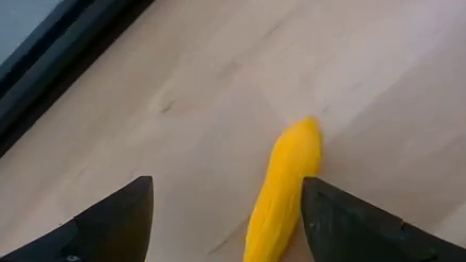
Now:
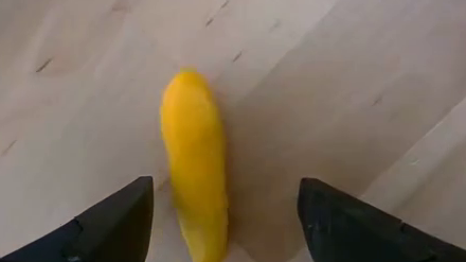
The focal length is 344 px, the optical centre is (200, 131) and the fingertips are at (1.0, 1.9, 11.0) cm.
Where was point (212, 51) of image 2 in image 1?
[305, 103]
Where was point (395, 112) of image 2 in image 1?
[459, 163]
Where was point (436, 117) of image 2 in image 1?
out of view
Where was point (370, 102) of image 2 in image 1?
[436, 153]
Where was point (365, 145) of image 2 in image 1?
[433, 189]
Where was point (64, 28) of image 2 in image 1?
[187, 80]
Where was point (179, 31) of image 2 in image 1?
[279, 86]
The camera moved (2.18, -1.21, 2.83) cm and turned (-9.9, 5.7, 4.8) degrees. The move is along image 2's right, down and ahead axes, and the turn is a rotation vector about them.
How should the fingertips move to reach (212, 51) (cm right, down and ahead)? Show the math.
In image 1: (305, 103)
Lens distortion: small
With the camera's turn undone = (305, 103) rotated by (9.9, -5.7, -4.8) degrees = (266, 36)
Parallax in x = 266 - 212 = 54 px
Pixels from centre = 266 - 200 = 66 px
Depth = (focal length × move right - pixels from centre × move ahead) / parallax = (344 × 2.18 - 66 × 2.83) / 54 = (749.92 - 186.78) / 54 = 563.14 / 54 = 10.4 cm
Right of the camera = (x - centre x) × depth / focal length = (212 - 200) × 10.4 / 344 = 0.4 cm
Down from the camera = (y - centre y) × depth / focal length = (51 - 131) × 10.4 / 344 = -2.4 cm
Offset = (right, down, depth) - fingertips = (0.4, -2.4, 10.4) - (1.0, 1.9, 11.0) = (-0.6, -4.3, -0.6) cm
Between the fingers? no
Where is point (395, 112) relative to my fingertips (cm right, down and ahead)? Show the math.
In image 1: (459, 163)
Lens distortion: small
With the camera's turn undone = (459, 163) rotated by (9.9, -5.7, -4.8) degrees = (409, 84)
Parallax in y = 84 - 112 = -28 px
Pixels from centre = 84 - 131 = -47 px
Depth = (focal length × move down - pixels from centre × move ahead) / parallax = (344 × (-1.21) - (-47) × 2.83) / (-28) = (-416.24 - (-133.01)) / (-28) = -283.23 / (-28) = 10.1 cm
Right of the camera = (x - centre x) × depth / focal length = (395 - 200) × 10.1 / 344 = 5.7 cm
Down from the camera = (y - centre y) × depth / focal length = (112 - 131) × 10.1 / 344 = -0.6 cm
Offset = (right, down, depth) - fingertips = (5.7, -0.6, 10.1) - (1.0, 1.9, 11.0) = (4.7, -2.5, -0.9) cm
Between the fingers? no
